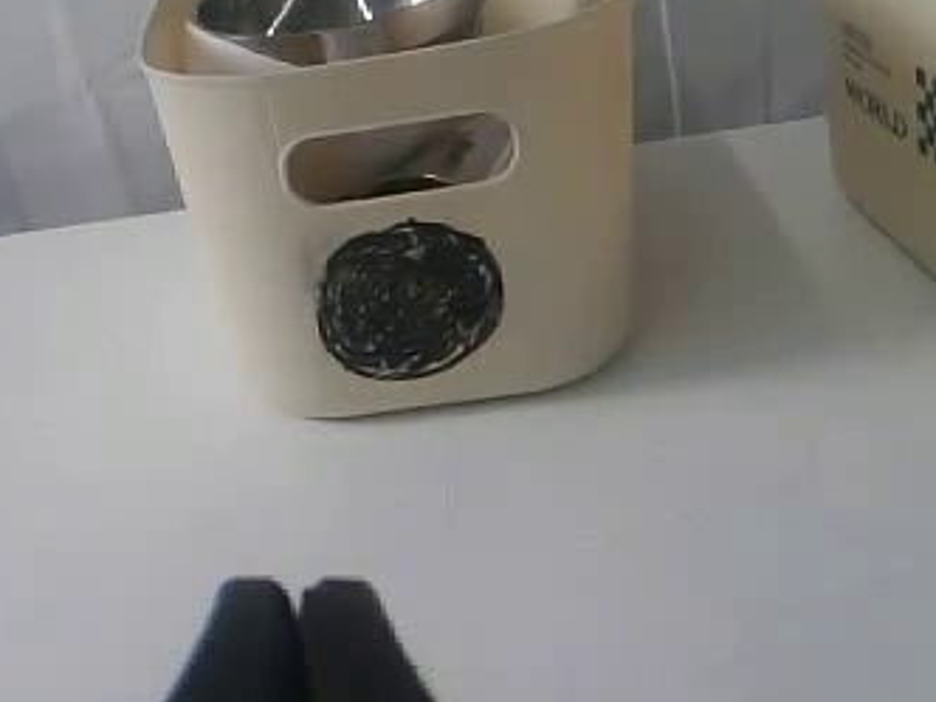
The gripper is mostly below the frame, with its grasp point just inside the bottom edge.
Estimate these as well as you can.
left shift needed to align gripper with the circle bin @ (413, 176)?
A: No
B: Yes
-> A
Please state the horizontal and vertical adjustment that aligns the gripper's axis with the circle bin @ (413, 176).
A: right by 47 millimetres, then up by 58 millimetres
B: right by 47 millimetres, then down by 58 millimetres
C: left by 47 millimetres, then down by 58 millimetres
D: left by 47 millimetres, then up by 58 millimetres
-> B
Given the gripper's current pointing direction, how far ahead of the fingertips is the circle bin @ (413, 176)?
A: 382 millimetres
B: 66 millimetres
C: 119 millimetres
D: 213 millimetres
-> A
